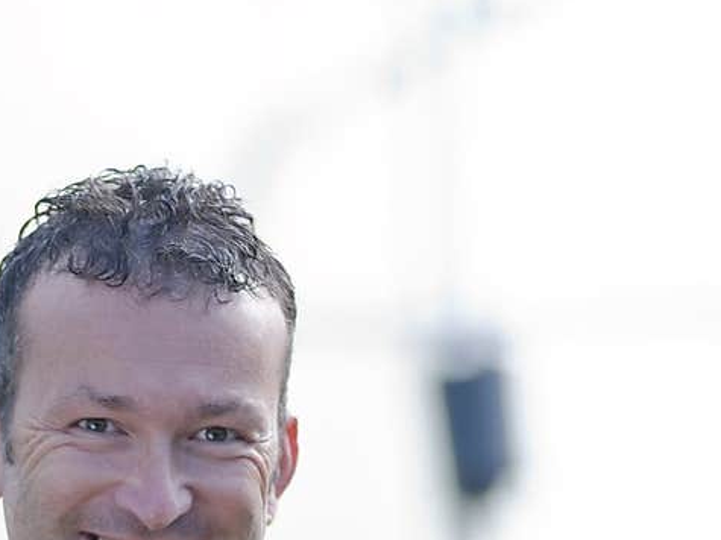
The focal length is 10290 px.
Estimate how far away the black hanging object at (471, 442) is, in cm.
887.8
